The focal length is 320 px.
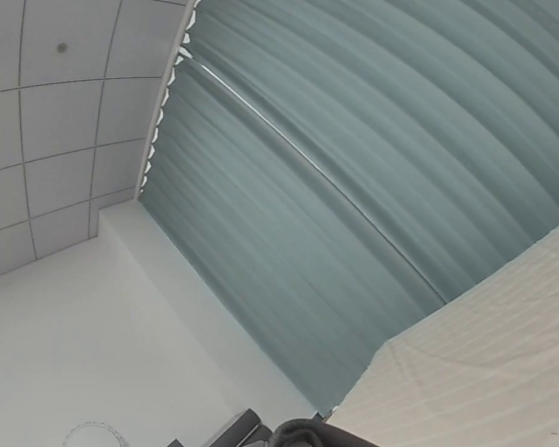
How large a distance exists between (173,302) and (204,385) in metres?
0.817

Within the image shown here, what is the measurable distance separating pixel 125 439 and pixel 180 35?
318.7 cm

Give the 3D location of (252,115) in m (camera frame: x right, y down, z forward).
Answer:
(-0.177, -0.730, 2.121)

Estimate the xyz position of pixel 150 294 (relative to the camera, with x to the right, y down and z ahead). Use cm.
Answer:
(-120.7, 63.4, 275.9)

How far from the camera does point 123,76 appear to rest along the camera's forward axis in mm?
2167

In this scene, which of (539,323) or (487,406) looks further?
(539,323)

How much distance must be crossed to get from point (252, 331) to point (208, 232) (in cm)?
99.4

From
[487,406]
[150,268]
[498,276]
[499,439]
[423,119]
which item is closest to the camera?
[499,439]

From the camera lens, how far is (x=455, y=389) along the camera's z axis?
0.682 m

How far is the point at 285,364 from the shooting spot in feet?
8.714

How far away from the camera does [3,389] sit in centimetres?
175.2

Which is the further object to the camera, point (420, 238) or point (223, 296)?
point (223, 296)

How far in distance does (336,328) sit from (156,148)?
7.373 feet

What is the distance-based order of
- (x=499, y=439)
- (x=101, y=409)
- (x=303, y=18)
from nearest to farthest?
(x=499, y=439) < (x=303, y=18) < (x=101, y=409)

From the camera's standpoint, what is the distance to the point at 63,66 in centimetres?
174.4

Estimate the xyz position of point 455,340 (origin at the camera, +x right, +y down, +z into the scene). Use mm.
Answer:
(606, 378, 951)

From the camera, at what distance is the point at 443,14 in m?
1.308

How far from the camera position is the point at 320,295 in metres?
2.212

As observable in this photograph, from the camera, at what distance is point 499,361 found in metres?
0.632

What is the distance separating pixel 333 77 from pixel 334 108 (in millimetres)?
171

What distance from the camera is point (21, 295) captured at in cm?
233.0

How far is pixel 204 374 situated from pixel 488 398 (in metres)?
2.533

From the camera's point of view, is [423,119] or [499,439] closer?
[499,439]
